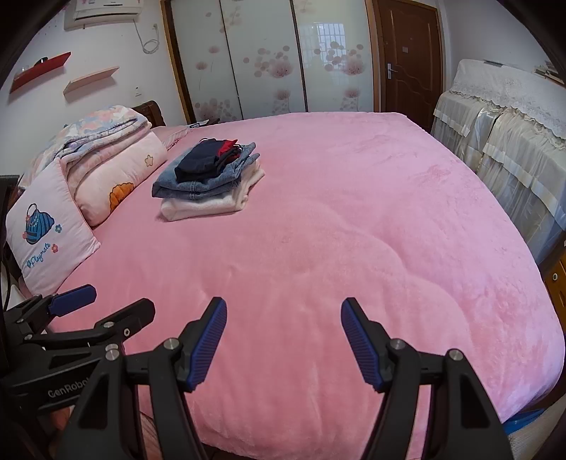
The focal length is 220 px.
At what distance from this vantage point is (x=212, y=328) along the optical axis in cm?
9.4

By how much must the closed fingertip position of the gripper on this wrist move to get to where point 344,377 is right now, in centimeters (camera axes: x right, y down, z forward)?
(8.0, 14.1, 11.3)

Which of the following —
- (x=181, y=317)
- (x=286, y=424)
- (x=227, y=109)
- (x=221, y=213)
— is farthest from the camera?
(x=227, y=109)

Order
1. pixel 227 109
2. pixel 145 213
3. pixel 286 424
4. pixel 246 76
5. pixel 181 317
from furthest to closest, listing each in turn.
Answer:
pixel 227 109 → pixel 246 76 → pixel 145 213 → pixel 181 317 → pixel 286 424

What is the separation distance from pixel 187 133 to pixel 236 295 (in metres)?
1.659

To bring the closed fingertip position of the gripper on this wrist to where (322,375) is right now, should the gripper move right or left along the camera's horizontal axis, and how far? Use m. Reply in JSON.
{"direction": "right", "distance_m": 0.050}

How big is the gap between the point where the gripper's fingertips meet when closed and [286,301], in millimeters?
220

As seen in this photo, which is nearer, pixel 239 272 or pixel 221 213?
pixel 239 272

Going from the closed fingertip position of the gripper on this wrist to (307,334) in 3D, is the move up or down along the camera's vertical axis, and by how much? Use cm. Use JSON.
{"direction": "down", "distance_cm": 9.6}

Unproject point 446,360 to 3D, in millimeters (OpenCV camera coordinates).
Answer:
(70, 50, 63)

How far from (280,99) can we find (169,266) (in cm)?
211.9

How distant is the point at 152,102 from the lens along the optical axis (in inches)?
54.63

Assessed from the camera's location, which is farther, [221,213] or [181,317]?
[221,213]

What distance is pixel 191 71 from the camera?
169.0 cm

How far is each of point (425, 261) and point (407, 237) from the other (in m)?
0.069

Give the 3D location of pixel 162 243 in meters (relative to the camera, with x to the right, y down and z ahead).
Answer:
(-0.319, 0.000, 0.504)

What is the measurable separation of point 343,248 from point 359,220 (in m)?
0.100

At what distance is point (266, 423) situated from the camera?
0.209 meters

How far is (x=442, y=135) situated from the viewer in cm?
133.9

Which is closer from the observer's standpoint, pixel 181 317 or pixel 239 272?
pixel 181 317

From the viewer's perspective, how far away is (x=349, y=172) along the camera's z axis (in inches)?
24.64

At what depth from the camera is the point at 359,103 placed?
1.761 metres

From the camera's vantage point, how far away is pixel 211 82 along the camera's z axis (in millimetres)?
1786

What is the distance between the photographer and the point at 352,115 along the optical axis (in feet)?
4.004

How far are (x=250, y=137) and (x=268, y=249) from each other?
0.886 metres

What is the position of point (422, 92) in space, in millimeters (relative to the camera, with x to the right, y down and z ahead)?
(1802, -1977, 1864)

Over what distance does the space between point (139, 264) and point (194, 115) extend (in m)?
2.395
